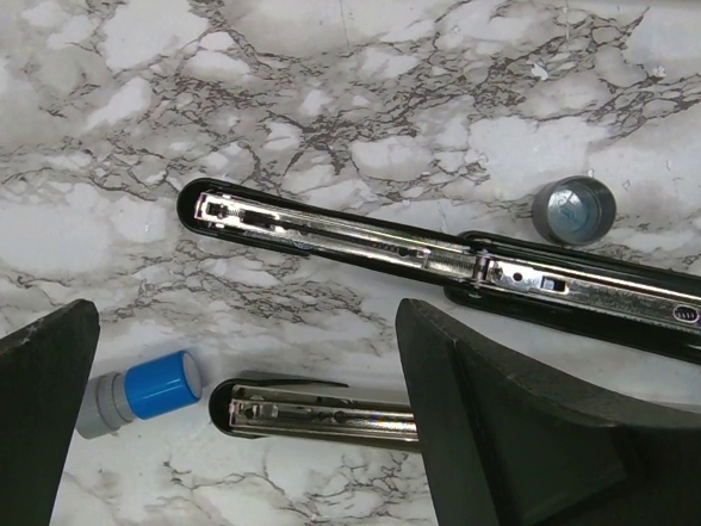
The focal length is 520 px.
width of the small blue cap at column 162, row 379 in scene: 2.5 cm
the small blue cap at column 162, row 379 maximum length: 3.6 cm
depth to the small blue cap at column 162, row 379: 24.9 cm
